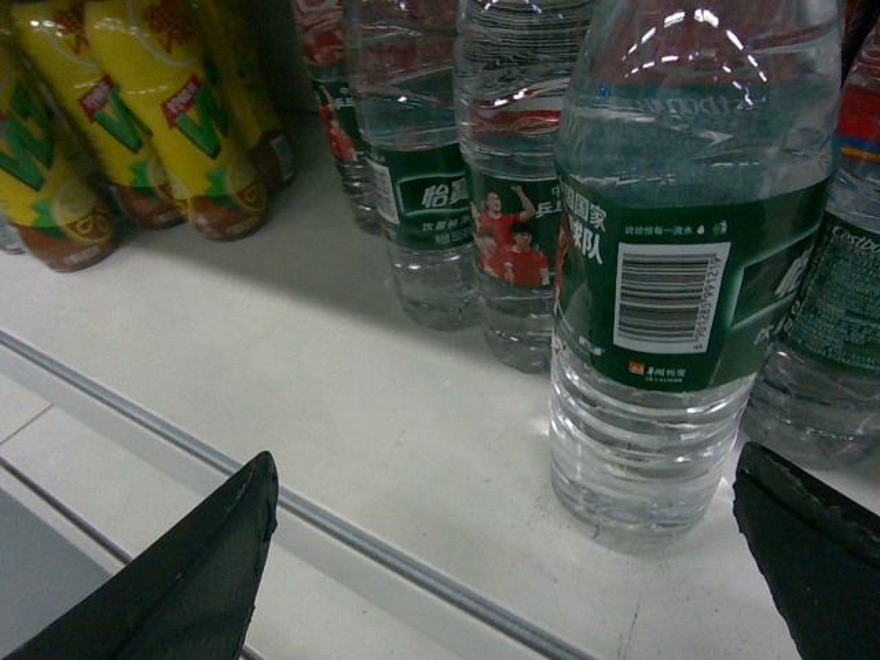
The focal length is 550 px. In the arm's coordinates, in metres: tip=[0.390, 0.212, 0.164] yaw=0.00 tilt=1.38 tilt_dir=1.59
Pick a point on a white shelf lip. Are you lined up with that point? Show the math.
White shelf lip: pixel (365, 543)
Spot straight below the gripper: below the image
Offset right in the image ≈ -0.064 m
Offset up in the image ≈ 0.063 m
Image right, in the arm's axes = (cos(yaw), sin(yaw)) = (cos(0.00), sin(0.00)) = (1.000, 0.000)
Image up, in the arm's axes = (-sin(yaw), cos(yaw)) = (0.000, 1.000)
Move = offset right * image right + offset up * image up = -0.064 * (1.000, 0.000) + 0.063 * (0.000, 1.000) = (-0.064, 0.063) m
Target = tip + move = (0.390, 0.212) + (-0.064, 0.063) = (0.326, 0.275) m
Distance to move = sqrt((-0.064)^2 + 0.063^2) = 0.090 m
Lined up (within 0.02 m)? 0.090 >= 0.02, so no
